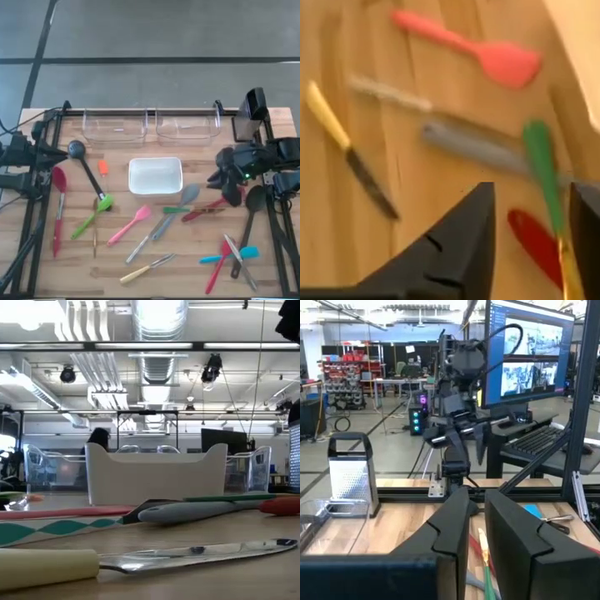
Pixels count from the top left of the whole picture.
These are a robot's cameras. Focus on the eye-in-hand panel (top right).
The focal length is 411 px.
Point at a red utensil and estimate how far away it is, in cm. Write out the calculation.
Location: (539, 247)
Edge pixels: (510, 209), (560, 269)
Size in pixels = √((560 − 510)² + (269 − 209)²) = 78 px
Physical size ≈ 6.3 cm
Depth = focal length × physical size ÷ size in pixels = 411 × 6.3 ÷ 78 = 33.2 cm
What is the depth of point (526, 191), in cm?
35.5
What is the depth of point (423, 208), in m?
0.383
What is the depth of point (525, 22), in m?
0.419
